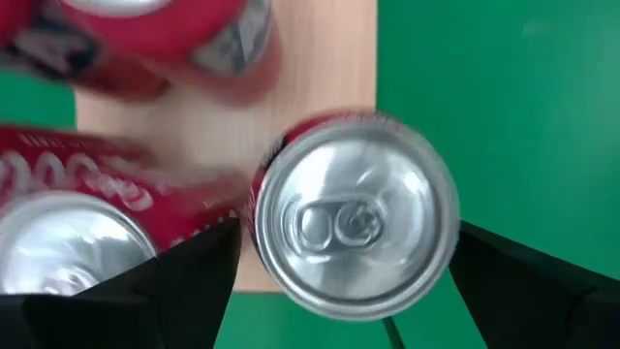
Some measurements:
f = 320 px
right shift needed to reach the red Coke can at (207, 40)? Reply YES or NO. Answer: NO
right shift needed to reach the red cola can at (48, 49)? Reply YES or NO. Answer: NO
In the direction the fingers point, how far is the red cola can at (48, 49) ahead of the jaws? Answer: Roughly 33 millimeters.
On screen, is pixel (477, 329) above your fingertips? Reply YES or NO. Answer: NO.
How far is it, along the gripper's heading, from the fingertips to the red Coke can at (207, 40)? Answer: 6 millimeters more.
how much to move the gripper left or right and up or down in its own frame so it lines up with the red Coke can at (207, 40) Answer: Move 42 millimeters to the left and 62 millimeters up.
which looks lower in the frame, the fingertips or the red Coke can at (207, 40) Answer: The fingertips are lower in the frame.
